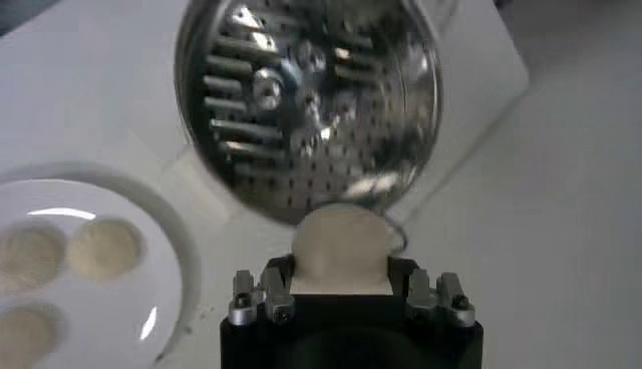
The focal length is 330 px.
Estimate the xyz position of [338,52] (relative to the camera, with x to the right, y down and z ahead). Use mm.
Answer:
(17, -166, 408)

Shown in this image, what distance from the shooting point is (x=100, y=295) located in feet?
1.530

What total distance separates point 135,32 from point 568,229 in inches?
26.79

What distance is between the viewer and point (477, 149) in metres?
0.692

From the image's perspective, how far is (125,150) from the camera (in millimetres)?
467

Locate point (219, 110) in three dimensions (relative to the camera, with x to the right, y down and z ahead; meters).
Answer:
(-0.124, -0.088, 0.385)

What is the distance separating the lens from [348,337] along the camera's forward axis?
0.131 metres

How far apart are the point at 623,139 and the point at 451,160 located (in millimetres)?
273

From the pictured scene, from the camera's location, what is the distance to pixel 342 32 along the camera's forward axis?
1.301ft

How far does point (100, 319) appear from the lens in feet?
1.536

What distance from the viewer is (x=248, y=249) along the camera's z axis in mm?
541

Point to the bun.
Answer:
(341, 250)

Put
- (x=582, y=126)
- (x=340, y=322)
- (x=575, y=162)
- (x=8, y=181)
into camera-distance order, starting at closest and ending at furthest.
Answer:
(x=340, y=322), (x=8, y=181), (x=575, y=162), (x=582, y=126)

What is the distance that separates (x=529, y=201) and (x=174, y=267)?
58.7 centimetres

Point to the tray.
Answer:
(306, 101)

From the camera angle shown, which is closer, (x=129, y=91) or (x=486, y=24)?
(x=129, y=91)

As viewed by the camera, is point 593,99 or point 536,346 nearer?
point 536,346

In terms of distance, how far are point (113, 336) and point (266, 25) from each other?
47.9 cm

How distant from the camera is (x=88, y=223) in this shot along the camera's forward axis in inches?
17.66
